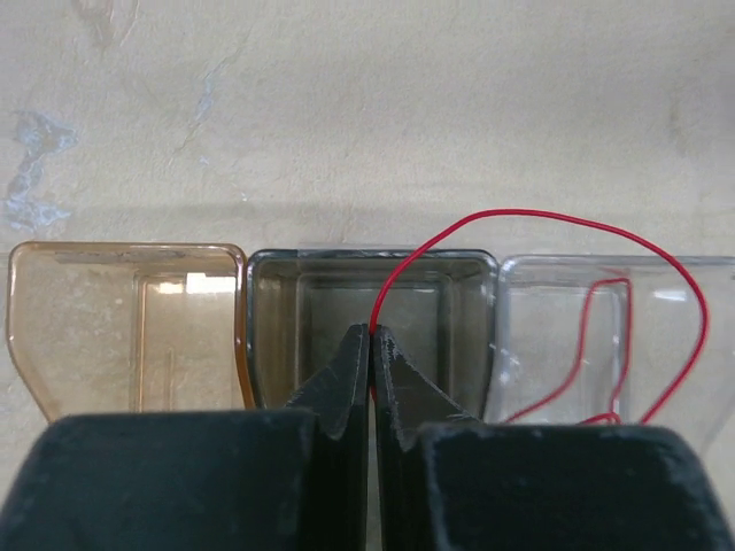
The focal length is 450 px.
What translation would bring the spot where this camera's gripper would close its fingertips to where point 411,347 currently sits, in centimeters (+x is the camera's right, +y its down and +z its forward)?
(1.7, 1.2, 5.8)

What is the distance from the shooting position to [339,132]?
0.213 meters

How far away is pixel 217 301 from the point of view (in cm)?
21.1

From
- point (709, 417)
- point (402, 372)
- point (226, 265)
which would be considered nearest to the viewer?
point (402, 372)

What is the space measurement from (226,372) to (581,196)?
7.24 inches

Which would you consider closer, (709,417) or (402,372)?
(402,372)

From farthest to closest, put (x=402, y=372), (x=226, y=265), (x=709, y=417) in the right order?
(x=709, y=417) → (x=226, y=265) → (x=402, y=372)

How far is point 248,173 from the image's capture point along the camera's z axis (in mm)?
214

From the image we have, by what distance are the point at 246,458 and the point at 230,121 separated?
0.699ft

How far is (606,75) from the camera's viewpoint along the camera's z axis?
21.1 centimetres

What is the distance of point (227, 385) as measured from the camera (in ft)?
0.686

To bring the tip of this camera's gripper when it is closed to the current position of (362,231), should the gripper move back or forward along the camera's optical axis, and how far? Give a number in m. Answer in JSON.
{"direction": "forward", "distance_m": 0.062}

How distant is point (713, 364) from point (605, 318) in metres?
0.053

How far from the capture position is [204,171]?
0.214 metres

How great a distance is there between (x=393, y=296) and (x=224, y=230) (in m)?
0.085

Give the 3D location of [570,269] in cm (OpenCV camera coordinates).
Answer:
(8.9, -0.6, 20.7)

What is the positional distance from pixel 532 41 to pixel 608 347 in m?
0.147

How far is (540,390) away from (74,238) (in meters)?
0.231

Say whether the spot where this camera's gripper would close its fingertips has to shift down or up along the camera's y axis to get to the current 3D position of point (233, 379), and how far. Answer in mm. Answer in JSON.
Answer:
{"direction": "down", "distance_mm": 27}

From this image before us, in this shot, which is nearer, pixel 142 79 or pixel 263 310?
pixel 263 310

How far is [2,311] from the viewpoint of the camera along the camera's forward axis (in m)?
0.213

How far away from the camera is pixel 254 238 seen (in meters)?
0.212

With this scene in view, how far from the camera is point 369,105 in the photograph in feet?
0.700

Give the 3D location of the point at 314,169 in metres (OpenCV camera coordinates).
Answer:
(-0.029, -0.053, 0.213)

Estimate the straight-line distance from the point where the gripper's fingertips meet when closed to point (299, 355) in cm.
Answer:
6.9

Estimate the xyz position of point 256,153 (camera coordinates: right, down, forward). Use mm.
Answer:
(-57, -61, 214)

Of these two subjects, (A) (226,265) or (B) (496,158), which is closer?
(A) (226,265)
